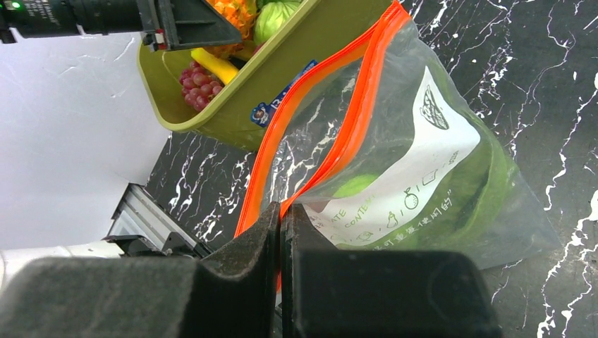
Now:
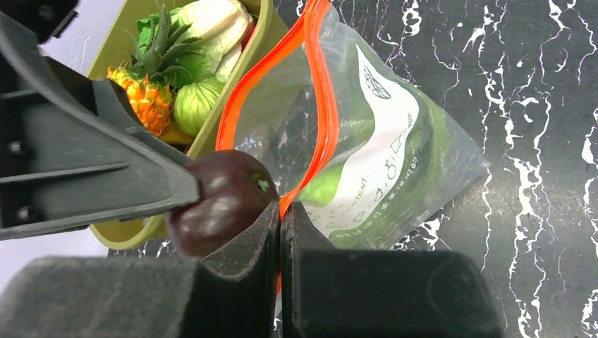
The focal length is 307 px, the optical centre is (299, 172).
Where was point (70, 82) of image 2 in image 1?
out of view
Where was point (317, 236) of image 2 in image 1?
on the gripper
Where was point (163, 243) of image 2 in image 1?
[210, 155]
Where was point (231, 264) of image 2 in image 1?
on the gripper
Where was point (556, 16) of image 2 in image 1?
out of view
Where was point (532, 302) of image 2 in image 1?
[563, 312]
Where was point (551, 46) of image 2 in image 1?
out of view
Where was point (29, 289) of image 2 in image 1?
on the gripper
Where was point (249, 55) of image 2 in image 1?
out of view
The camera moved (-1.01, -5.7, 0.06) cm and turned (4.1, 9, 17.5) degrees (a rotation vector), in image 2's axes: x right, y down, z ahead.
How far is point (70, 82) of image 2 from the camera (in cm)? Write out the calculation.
Same point in image 1: out of view, so can't triangulate
Depth by eye: about 18.0 cm
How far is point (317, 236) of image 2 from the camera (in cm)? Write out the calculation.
Same point in image 1: it moves with the camera, so can't triangulate
Depth by eye: about 9.9 cm
